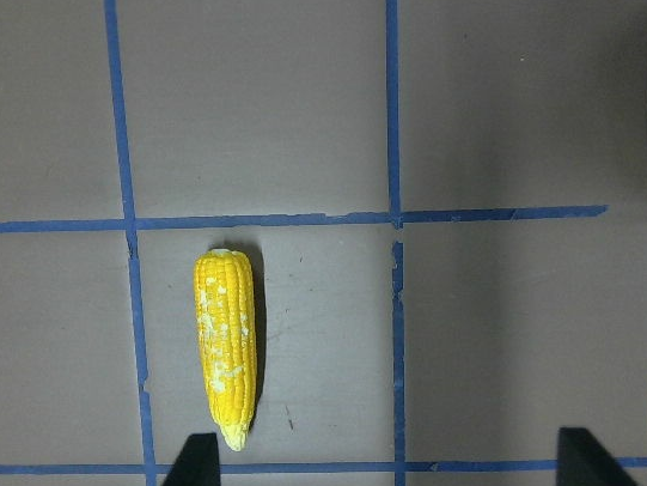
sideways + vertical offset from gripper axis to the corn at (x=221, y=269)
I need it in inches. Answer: left by 4.4 / up by 0.2
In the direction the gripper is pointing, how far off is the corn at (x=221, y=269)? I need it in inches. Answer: 11.6
